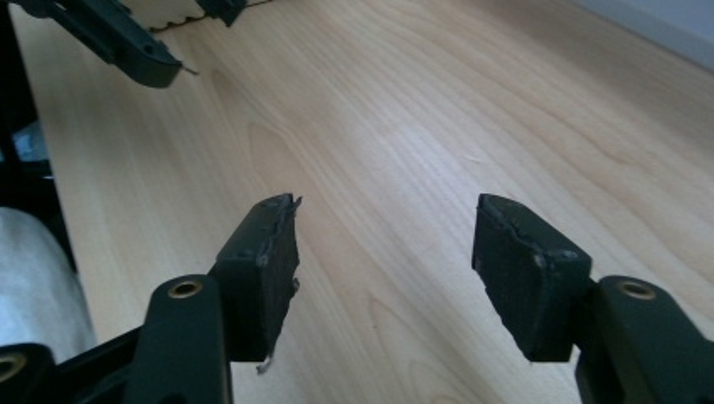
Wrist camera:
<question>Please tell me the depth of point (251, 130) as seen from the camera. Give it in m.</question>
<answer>Approx. 0.218 m.</answer>
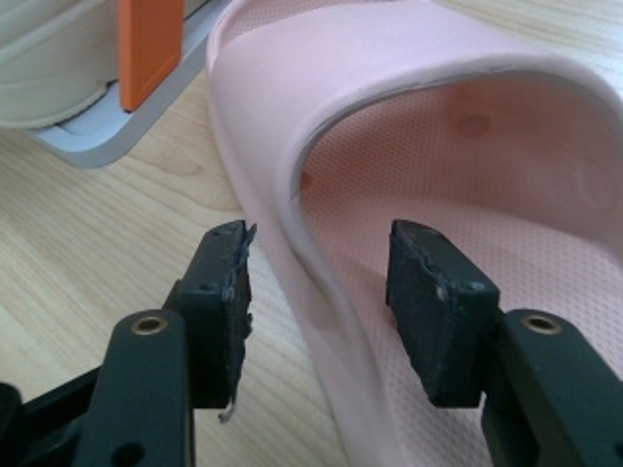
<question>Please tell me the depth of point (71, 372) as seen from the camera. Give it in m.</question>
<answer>Approx. 0.151 m.</answer>
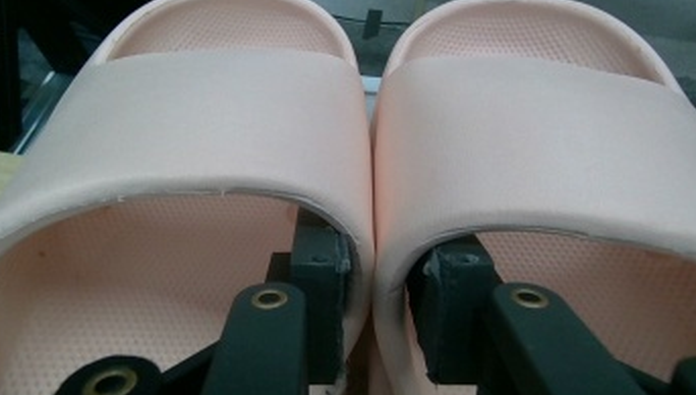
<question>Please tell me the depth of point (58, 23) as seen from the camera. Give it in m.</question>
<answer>Approx. 1.202 m.</answer>
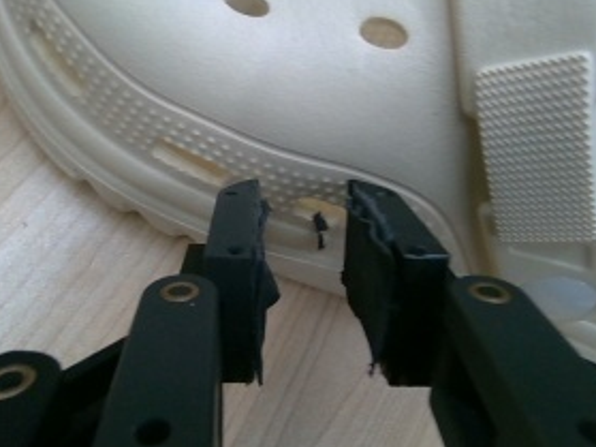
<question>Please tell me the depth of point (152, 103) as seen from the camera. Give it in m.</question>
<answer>Approx. 0.102 m.</answer>
